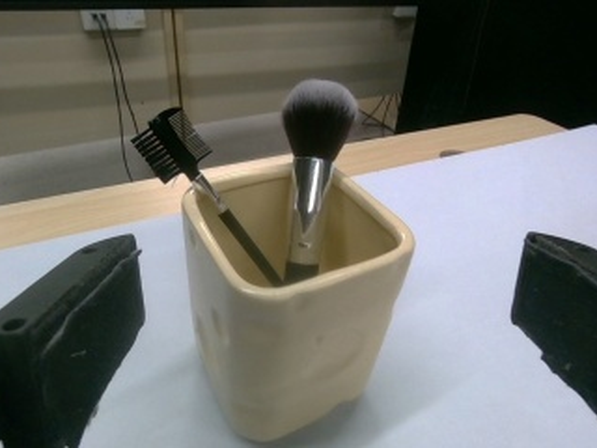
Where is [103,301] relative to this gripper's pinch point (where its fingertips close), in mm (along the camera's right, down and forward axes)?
(-42, 7, -40)

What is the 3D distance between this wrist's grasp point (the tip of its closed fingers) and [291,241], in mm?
83

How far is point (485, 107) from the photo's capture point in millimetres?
1394

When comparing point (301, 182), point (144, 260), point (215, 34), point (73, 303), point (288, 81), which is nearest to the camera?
point (73, 303)

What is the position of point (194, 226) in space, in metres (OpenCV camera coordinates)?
(-0.042, 0.001, 0.162)

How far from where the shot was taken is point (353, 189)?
0.20m

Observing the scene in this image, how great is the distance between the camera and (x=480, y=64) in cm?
136.5

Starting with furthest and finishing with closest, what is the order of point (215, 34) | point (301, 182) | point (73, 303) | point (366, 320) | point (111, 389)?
point (215, 34), point (111, 389), point (301, 182), point (366, 320), point (73, 303)

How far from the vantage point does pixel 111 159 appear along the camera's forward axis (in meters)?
1.38

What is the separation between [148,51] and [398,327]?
1267 millimetres

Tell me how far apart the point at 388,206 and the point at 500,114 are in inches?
46.07

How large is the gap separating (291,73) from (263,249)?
4.806ft

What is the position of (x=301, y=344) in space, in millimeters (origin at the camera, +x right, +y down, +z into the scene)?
(1, 46, 155)

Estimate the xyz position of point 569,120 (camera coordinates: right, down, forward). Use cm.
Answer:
(74.8, -28.6, 113.1)

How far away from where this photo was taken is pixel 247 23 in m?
1.37

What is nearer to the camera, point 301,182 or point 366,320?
point 366,320

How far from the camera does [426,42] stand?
4.265 ft

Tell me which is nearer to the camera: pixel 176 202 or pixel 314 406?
pixel 314 406

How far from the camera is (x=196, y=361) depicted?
0.768ft

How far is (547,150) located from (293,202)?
0.46 meters

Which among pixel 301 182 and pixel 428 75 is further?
pixel 428 75

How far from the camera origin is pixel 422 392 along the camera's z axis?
232 millimetres

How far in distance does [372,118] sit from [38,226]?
71.59 inches

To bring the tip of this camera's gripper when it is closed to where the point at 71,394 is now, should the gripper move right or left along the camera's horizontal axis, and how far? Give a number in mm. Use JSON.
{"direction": "left", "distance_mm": 43}

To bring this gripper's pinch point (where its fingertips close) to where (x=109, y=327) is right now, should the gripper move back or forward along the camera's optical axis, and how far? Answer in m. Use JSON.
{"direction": "back", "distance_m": 0.038}

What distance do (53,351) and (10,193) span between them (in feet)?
5.00

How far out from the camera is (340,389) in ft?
0.65
